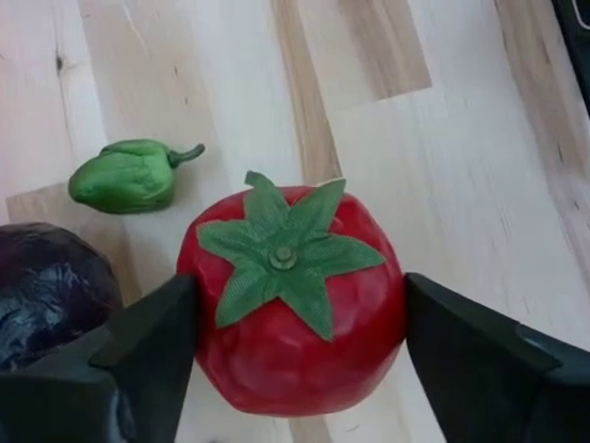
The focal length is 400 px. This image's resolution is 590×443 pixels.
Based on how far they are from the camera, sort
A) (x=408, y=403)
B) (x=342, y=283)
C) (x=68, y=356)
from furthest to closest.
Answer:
1. (x=408, y=403)
2. (x=342, y=283)
3. (x=68, y=356)

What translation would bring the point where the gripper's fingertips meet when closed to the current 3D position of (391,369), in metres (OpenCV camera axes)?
(0.035, 0.036, 0.043)

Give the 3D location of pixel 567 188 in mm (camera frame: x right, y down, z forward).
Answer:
(103, -12, 159)

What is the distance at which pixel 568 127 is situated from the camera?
0.16 meters

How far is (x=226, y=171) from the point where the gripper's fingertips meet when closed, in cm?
6.7

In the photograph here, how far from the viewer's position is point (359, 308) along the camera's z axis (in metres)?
0.09

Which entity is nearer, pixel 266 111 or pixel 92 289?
pixel 92 289

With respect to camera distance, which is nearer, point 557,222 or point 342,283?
point 342,283

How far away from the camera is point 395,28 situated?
0.16 metres

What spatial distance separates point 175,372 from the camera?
0.271 ft

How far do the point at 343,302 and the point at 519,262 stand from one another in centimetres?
9.8

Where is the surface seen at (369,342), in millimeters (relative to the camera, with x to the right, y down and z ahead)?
(17, 28, 93)

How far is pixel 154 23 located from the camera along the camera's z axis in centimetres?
15.8

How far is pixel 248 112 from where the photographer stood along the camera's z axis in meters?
0.16

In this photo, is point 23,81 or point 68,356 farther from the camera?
point 23,81

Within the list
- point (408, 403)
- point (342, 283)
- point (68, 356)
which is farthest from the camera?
point (408, 403)

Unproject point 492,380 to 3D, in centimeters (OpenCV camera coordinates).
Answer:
(3.4, 2.8, 7.2)

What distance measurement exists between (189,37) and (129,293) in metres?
0.10

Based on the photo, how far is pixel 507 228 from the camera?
0.16 metres

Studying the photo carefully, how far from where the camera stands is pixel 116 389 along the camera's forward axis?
2.24 inches

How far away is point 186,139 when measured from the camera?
0.15 meters

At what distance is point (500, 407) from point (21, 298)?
0.367ft

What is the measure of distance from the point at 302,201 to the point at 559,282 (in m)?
0.11

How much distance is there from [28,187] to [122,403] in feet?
0.43

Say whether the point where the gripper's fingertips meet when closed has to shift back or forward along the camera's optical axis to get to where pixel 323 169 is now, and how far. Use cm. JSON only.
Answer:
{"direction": "forward", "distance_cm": 4.7}

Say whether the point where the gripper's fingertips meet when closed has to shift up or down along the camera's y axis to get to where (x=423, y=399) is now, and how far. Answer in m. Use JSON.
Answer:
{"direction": "down", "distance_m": 0.046}

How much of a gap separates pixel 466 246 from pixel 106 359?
136 millimetres
